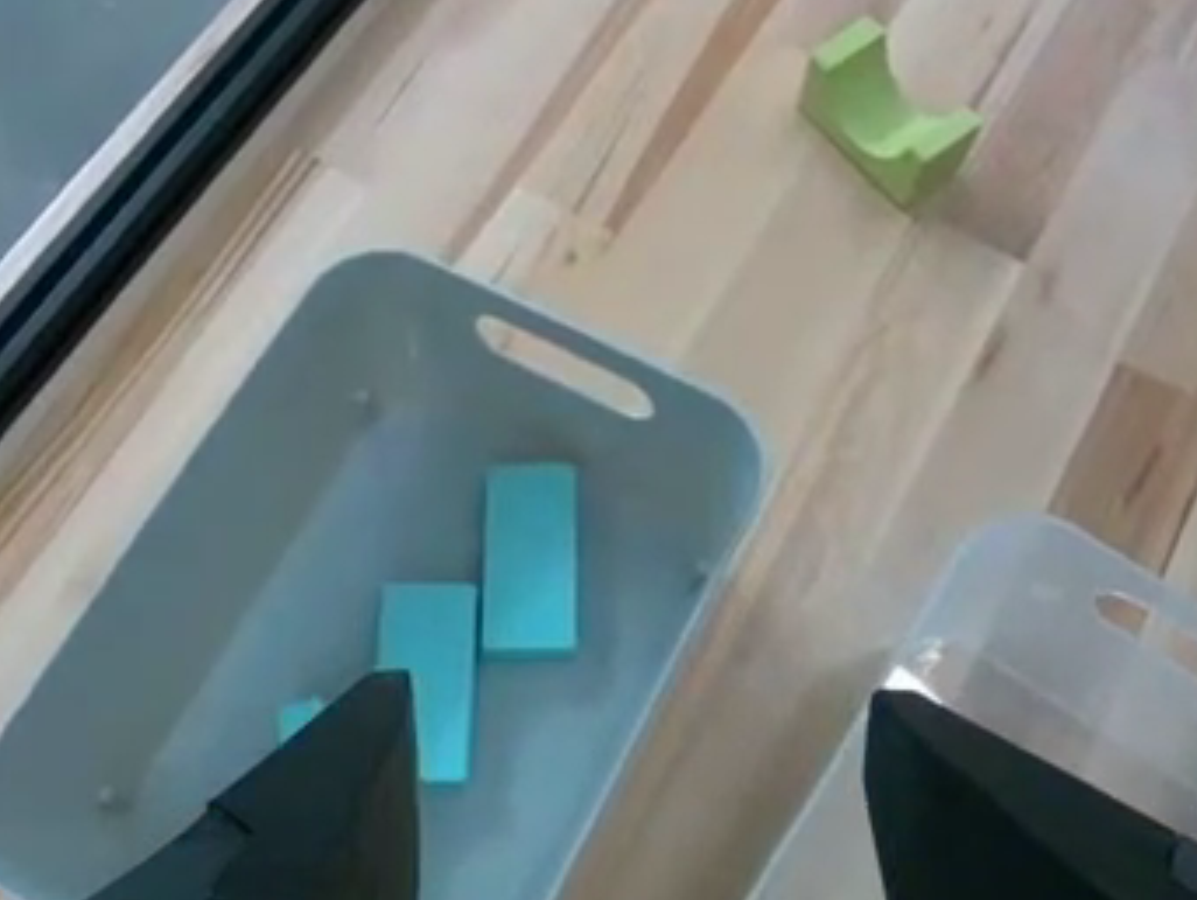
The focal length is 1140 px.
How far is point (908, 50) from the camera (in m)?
0.448
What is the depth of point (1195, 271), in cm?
41.8
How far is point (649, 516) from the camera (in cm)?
37.5
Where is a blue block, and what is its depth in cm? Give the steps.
Pixel: (526, 488)
Endpoints: (530, 464), (530, 656)
Span in the image = 656 − 464 = 192 px
Physical span ≈ 6.2 cm
Depth = focal length × physical span ÷ span in the image = 1140 × 6.2 ÷ 192 = 36.8 cm
